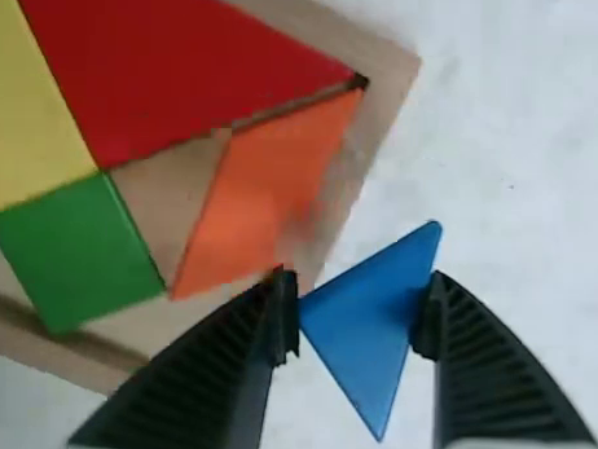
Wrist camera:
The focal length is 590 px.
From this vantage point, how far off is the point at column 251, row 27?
14.9 centimetres.

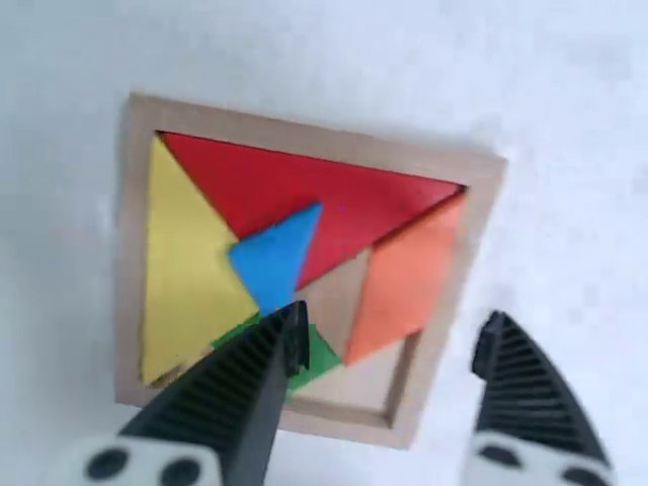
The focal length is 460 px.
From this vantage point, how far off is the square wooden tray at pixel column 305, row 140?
15.7 centimetres.

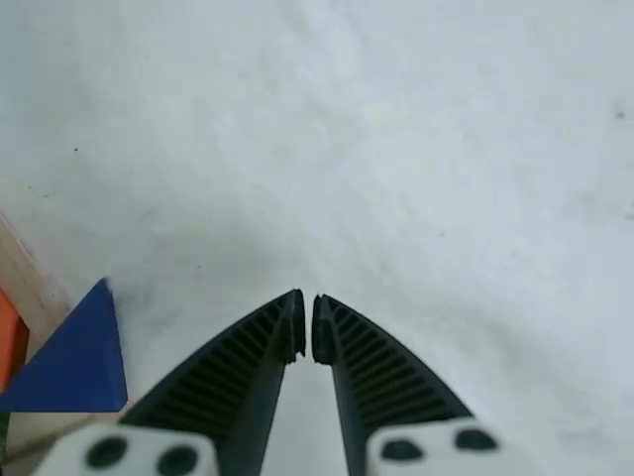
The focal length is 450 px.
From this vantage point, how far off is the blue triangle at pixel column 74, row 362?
17.1 centimetres.

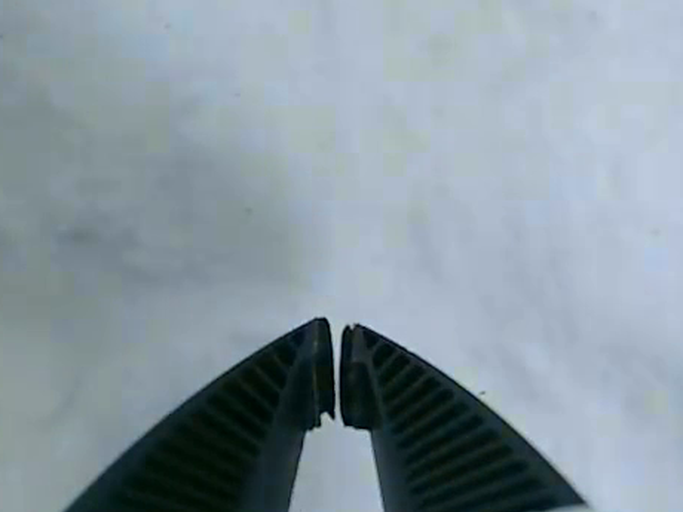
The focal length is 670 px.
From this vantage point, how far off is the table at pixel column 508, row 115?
16.5 centimetres.

